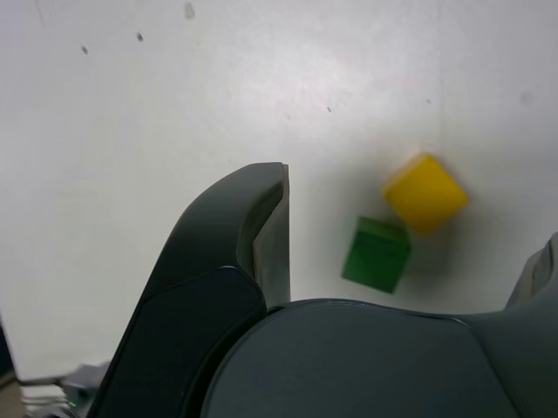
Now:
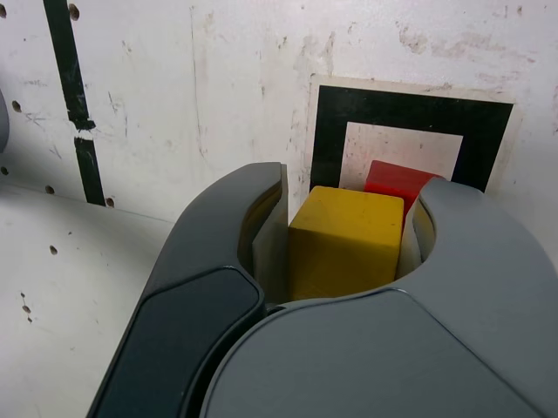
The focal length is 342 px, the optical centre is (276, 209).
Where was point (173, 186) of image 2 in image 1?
out of view
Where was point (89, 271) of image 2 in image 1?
out of view
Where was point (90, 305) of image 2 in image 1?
out of view
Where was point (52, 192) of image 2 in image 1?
out of view
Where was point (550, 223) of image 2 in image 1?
out of view
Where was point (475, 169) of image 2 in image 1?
out of view
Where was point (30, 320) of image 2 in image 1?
out of view
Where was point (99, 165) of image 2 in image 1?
out of view
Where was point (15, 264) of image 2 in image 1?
out of view
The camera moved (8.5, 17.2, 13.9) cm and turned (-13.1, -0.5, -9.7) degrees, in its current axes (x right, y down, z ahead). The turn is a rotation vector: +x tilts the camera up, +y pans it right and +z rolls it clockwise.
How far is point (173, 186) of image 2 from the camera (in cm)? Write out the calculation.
Match in image 1: out of view, so can't triangulate
Depth ~ 25.1 cm
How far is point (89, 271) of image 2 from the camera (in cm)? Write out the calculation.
Match in image 1: out of view, so can't triangulate
Depth ~ 32.3 cm
